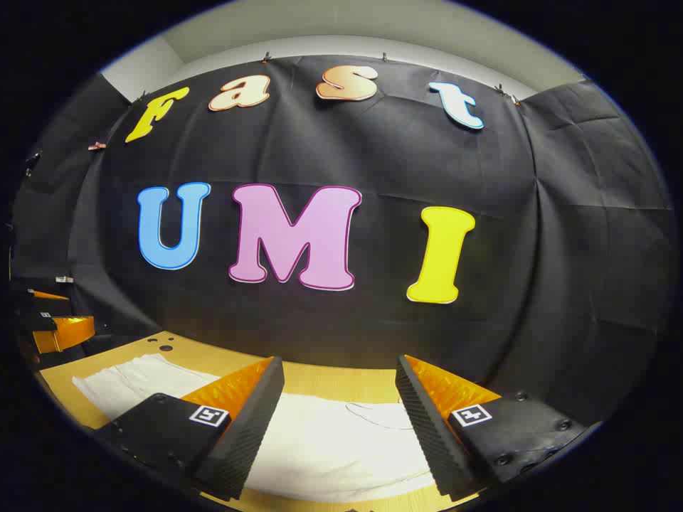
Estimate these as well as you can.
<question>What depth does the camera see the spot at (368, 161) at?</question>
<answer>About 55.1 cm.</answer>
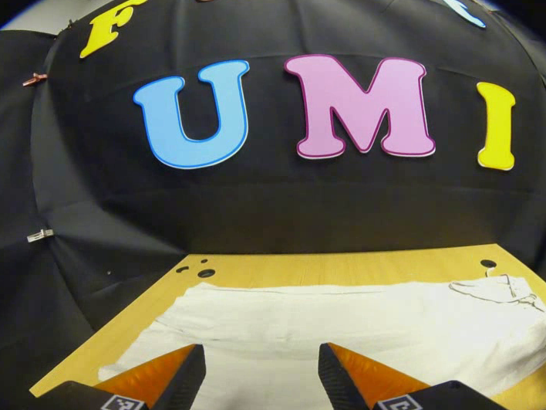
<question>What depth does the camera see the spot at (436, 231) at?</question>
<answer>About 58.0 cm.</answer>
